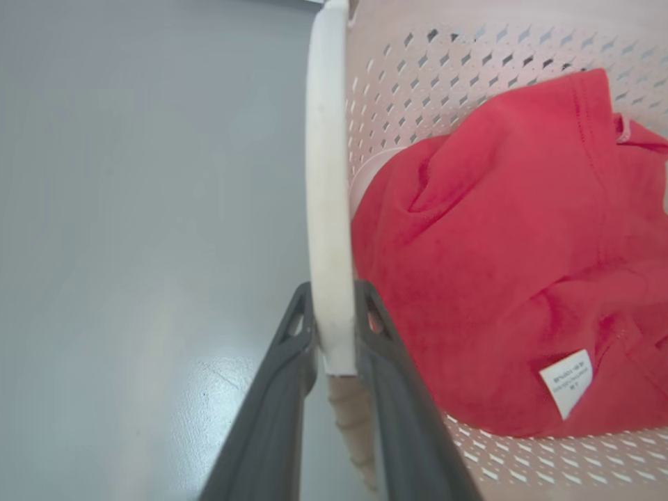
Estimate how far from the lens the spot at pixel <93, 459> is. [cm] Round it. Approx. 21 cm
